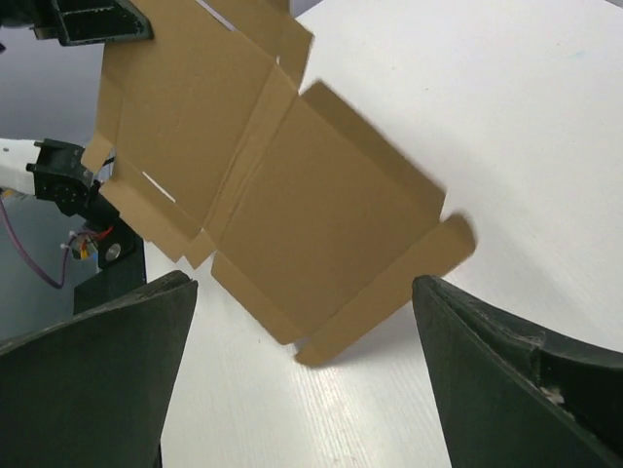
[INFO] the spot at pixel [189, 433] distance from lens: 40 cm
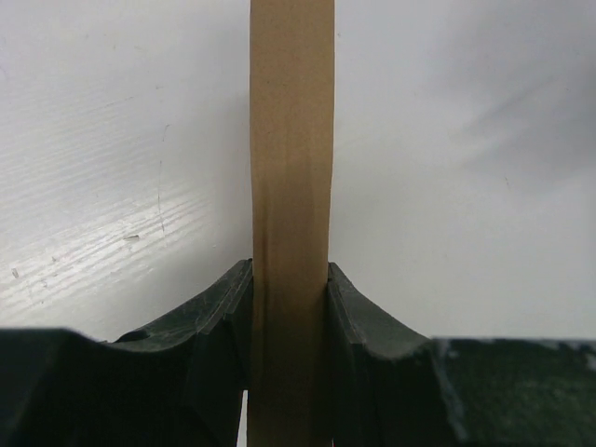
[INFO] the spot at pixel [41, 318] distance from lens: 21 cm
